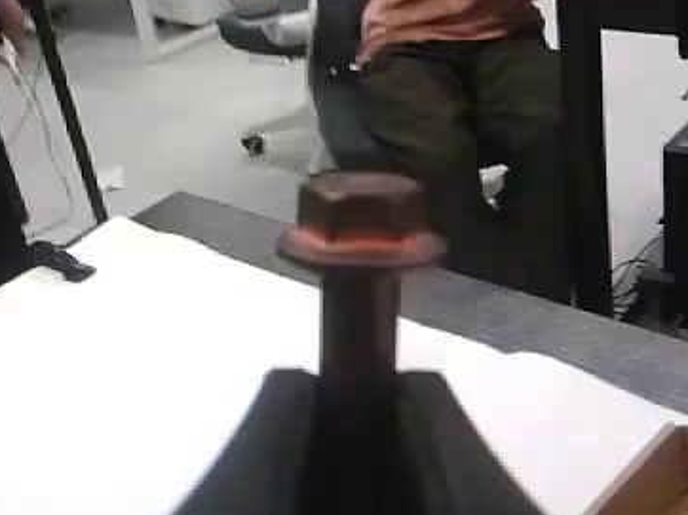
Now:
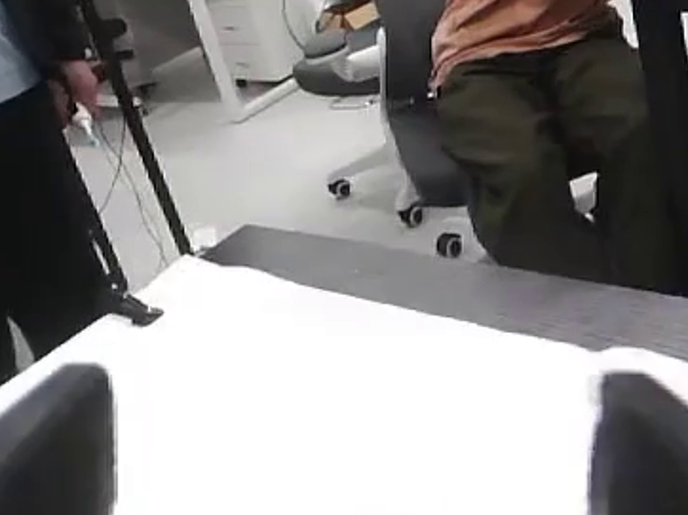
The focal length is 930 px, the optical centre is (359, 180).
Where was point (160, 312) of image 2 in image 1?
[92, 270]
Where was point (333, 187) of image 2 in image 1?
[247, 142]
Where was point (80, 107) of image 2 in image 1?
[6, 40]
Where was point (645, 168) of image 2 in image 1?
[550, 167]
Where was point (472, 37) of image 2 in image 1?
[402, 19]
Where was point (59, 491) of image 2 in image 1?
on the gripper
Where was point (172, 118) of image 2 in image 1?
[84, 49]
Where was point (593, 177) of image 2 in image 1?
[502, 169]
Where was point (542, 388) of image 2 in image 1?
[456, 383]
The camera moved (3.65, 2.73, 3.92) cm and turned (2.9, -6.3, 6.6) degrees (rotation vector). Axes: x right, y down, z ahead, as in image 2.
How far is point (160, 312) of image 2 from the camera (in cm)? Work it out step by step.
Match in image 1: (92, 270)
Lens distortion: small
Without the rotation = (92, 270) rotated by (-2.9, 6.3, -6.6) degrees = (213, 339)
Shift in x = 213 - 160 = 53 px
Pixels from centre = 213 - 359 = -146 px
Depth = (focal length × move right - pixels from centre × move ahead) / shift = (930 × 3.65 - (-146) × 3.92) / 53 = (3394.5 - (-572.32)) / 53 = 3966.82 / 53 = 74.8 cm
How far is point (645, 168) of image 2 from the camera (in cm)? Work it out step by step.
Match in image 1: (550, 167)
Lens distortion: small
Without the rotation = (550, 167) rotated by (-2.9, 6.3, -6.6) degrees = (659, 186)
Shift in y = 186 - 168 = 18 px
Pixels from centre = 186 - 180 = 6 px
Depth = (focal length × move down - pixels from centre × move ahead) / shift = (930 × 2.73 - 6 × 3.92) / 18 = (2538.9 - 23.52) / 18 = 2515.38 / 18 = 139.7 cm
